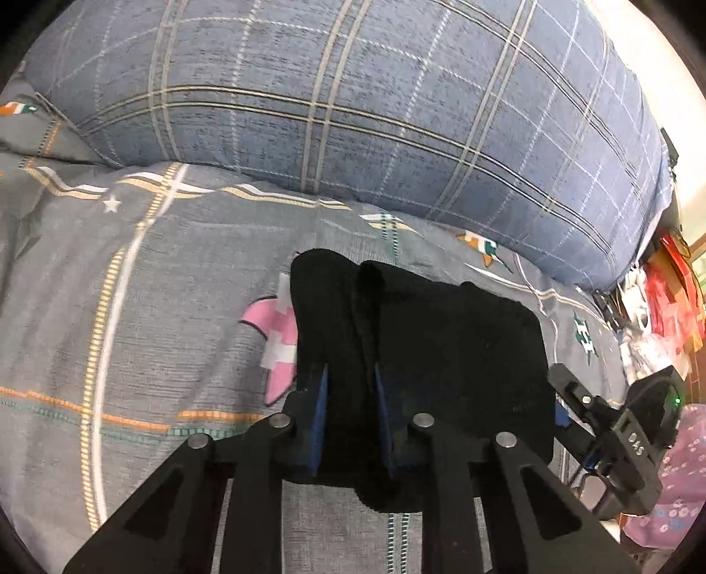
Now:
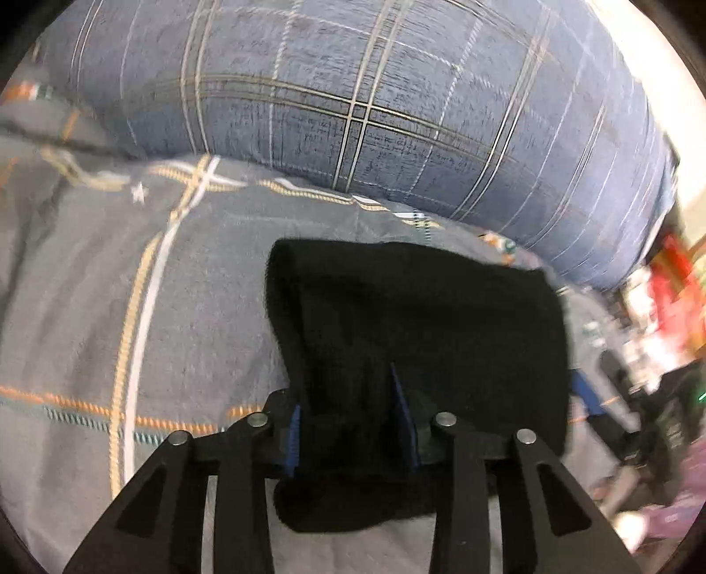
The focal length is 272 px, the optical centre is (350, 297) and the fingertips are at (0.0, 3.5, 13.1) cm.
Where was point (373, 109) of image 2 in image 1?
[334, 109]
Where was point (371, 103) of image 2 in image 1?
[332, 103]
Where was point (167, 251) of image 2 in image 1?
[132, 261]
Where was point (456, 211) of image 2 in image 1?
[431, 210]
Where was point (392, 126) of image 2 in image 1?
[354, 125]
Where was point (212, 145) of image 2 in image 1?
[181, 153]
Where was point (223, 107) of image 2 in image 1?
[189, 116]
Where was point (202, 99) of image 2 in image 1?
[169, 109]
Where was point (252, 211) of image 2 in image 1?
[215, 218]
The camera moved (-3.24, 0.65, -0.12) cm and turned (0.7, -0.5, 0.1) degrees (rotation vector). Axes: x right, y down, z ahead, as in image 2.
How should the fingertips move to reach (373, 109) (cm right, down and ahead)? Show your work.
In image 1: (334, 109)
Lens distortion: too large to triangulate
Depth ≈ 20.0 cm
Right of the camera ≈ 2.0 cm
Down from the camera ≈ -16.8 cm
Offset = (right, down, depth) − fingertips = (2.0, -16.8, 20.0) − (0.0, 3.5, 13.1) = (2.0, -20.3, 6.9) cm
If I closed now, would that point be between the fingertips? no
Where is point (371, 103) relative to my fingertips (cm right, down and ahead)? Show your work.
In image 1: (332, 103)
Lens distortion: too large to triangulate
Depth ≈ 19.5 cm
Right of the camera ≈ 1.9 cm
Down from the camera ≈ -17.1 cm
Offset = (right, down, depth) − fingertips = (1.9, -17.1, 19.5) − (0.0, 3.5, 13.1) = (1.9, -20.6, 6.4) cm
If I closed now, would that point be between the fingertips? no
